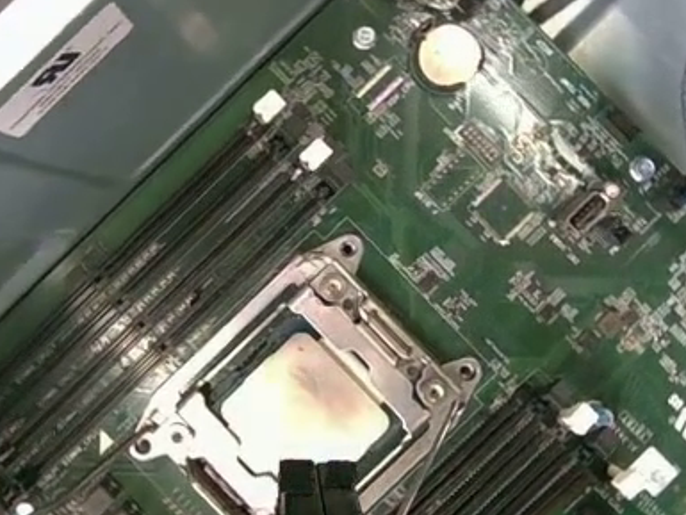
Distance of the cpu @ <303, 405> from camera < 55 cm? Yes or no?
yes
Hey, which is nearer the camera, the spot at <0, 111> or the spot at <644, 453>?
spot at <0, 111>
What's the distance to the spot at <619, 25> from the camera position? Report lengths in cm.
25.2
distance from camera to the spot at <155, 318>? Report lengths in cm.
22.8
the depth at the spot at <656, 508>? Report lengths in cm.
24.6
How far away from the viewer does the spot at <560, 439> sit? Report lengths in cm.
23.1
